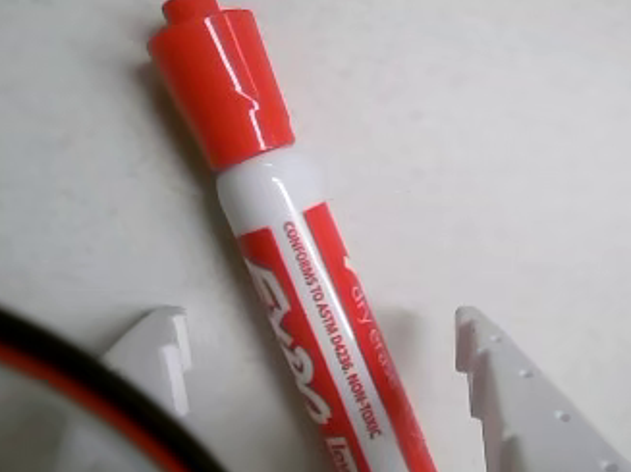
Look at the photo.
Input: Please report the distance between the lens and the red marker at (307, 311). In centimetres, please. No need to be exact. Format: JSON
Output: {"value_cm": 13}
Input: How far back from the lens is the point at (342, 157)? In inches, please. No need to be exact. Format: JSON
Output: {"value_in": 6}
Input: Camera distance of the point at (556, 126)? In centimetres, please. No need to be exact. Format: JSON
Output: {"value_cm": 15}
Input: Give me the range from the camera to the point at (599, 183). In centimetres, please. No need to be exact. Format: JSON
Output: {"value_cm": 15}
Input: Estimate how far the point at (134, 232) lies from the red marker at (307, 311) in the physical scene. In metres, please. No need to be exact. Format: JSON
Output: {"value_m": 0.04}
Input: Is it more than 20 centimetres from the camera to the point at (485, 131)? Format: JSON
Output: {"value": false}
